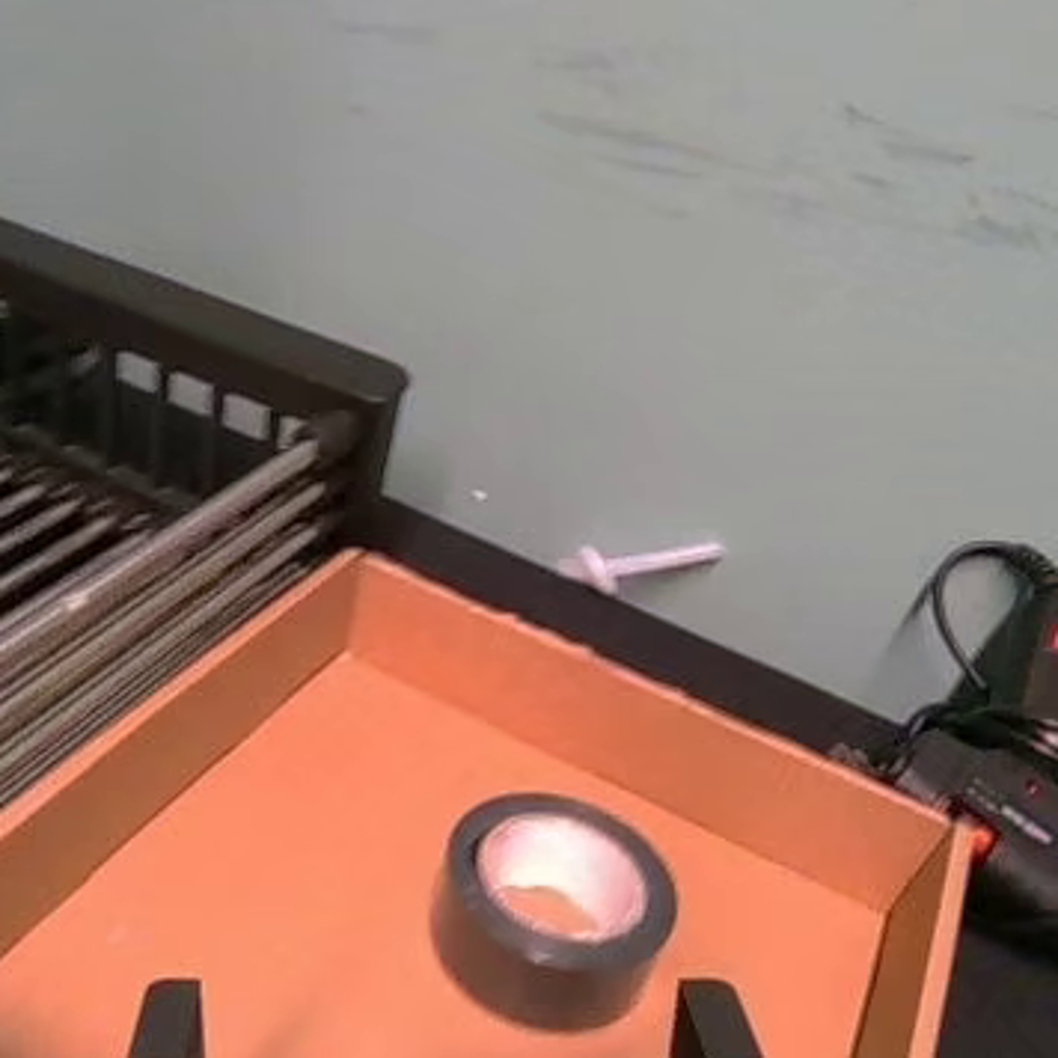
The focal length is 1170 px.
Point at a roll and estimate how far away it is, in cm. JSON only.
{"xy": [506, 943], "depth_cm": 27.4}
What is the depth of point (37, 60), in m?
0.50
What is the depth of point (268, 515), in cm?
34.0
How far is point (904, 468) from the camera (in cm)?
39.1
